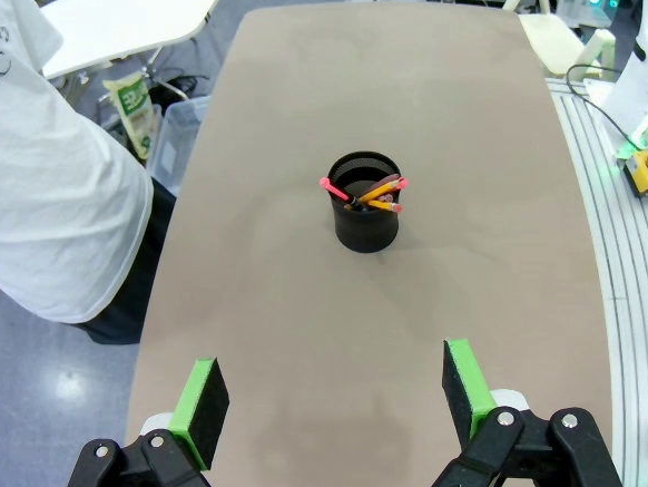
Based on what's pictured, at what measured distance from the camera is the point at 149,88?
2.107 m

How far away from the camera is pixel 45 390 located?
1441mm

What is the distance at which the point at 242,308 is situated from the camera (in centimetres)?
49.4

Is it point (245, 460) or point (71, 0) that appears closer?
point (245, 460)

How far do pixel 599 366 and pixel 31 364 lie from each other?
2092 mm

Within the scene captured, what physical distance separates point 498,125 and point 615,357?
1.380ft

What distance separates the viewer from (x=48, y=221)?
0.490 meters

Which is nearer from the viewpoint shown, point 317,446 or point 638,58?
point 317,446

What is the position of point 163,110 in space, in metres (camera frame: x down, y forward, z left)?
(-0.726, 2.016, 0.881)

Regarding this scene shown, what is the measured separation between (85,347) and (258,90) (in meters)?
1.448

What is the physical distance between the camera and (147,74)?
2093 millimetres

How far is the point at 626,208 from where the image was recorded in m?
0.623

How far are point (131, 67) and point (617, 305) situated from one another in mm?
2677

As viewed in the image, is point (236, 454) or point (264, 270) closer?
point (236, 454)

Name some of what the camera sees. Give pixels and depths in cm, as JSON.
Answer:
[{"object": "pen holder", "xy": [366, 203], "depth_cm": 43.3}]

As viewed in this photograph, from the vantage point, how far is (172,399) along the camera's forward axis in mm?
451

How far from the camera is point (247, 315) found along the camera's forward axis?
0.490 m

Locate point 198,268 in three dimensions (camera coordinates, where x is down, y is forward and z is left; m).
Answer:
(0.033, 0.527, 0.169)
